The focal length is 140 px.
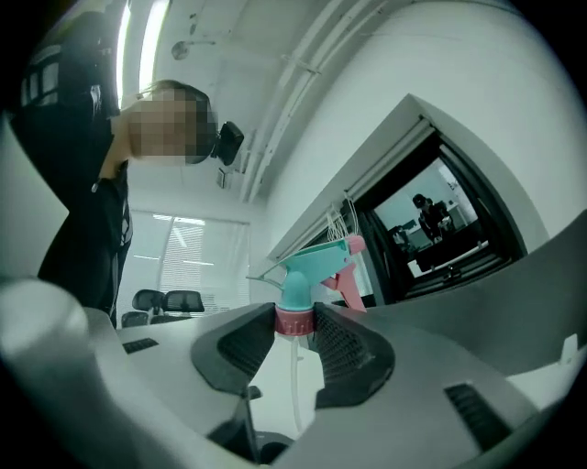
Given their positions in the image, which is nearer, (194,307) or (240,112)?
(194,307)

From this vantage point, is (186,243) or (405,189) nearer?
(405,189)

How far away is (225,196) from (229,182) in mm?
252

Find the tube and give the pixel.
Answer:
(293, 386)

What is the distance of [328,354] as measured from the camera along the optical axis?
2.90 inches

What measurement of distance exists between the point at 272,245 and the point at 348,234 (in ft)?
3.482

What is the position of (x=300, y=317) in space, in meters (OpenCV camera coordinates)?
(0.004, 0.060, 0.093)

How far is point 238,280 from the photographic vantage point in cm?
171.4

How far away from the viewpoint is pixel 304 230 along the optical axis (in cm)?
139.9

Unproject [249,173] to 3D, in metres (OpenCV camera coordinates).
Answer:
(-0.651, -0.882, 1.814)

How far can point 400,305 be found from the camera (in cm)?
30.0

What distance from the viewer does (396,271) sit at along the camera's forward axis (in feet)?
2.658

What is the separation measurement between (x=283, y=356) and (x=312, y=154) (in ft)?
5.060

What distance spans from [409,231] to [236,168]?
8.262 feet

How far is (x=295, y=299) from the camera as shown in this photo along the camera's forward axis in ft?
0.322

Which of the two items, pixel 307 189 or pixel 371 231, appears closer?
pixel 371 231

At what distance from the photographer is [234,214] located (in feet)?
6.902

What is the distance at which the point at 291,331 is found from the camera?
9.0 centimetres
